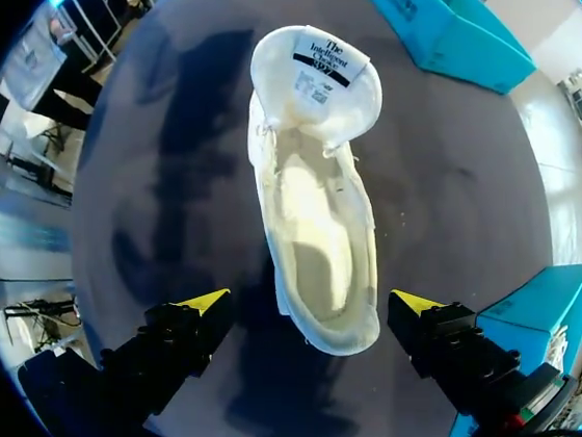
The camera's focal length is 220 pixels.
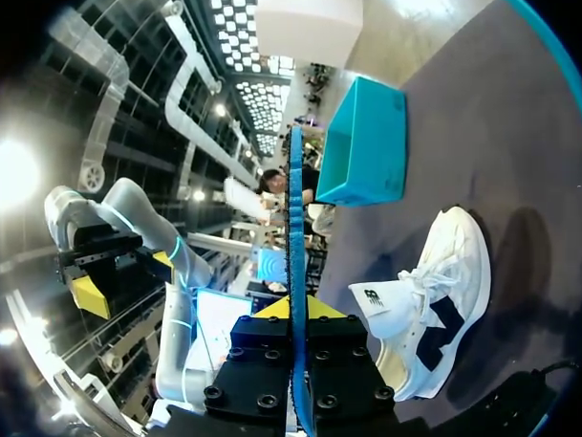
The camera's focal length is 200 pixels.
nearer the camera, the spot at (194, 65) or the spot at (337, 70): The spot at (194, 65)
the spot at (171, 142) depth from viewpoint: 5006 mm
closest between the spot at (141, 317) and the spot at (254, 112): The spot at (141, 317)
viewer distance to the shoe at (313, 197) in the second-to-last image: 232 mm
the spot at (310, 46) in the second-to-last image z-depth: 85 mm
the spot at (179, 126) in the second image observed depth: 4848 mm
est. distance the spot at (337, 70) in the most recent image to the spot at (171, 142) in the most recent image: 5594 mm
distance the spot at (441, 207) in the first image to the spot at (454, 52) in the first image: 272 mm
